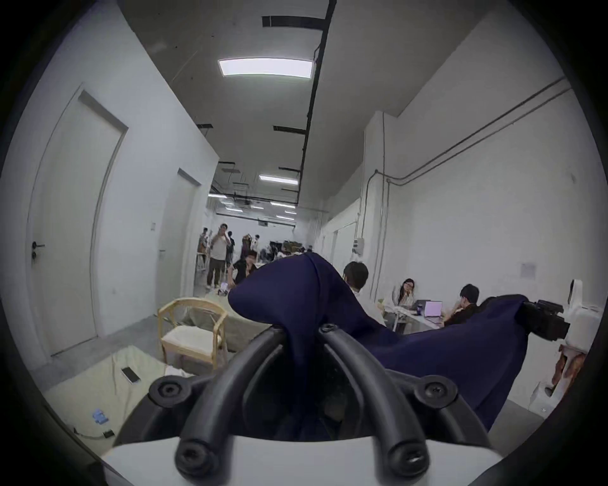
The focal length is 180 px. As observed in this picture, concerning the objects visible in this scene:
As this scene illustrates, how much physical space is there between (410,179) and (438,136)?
116.5 cm

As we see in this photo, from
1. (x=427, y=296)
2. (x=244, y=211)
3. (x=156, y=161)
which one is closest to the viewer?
(x=156, y=161)

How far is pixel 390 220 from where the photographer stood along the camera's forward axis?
11.832 ft

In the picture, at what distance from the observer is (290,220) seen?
7.72 m

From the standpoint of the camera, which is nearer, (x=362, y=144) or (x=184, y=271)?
(x=184, y=271)

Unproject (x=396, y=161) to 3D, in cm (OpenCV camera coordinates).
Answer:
(224.4, -200.3, 370.9)

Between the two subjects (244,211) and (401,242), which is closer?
(401,242)

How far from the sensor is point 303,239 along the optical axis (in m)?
7.69

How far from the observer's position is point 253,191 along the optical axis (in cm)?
786.7

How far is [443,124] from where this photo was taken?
2111 mm

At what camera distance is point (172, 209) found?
2315 millimetres

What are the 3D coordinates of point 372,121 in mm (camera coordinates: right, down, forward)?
(1921, -3441, 4087)

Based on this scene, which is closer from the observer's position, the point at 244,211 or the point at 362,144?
the point at 362,144

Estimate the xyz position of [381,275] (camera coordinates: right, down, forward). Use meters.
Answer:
(1.619, 0.668, 3.547)

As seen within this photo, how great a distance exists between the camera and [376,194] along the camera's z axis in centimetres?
365.9

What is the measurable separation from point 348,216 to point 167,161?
4.88 metres

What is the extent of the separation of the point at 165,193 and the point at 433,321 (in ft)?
12.96

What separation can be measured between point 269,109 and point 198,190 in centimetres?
337.8

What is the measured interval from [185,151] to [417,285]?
176.29 inches

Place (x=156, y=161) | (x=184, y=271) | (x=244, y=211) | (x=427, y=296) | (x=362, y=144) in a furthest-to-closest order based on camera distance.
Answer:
(x=244, y=211), (x=362, y=144), (x=184, y=271), (x=427, y=296), (x=156, y=161)

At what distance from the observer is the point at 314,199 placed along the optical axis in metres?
7.97

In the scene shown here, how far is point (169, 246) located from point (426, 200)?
4513 millimetres

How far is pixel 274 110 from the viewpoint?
4.35 m
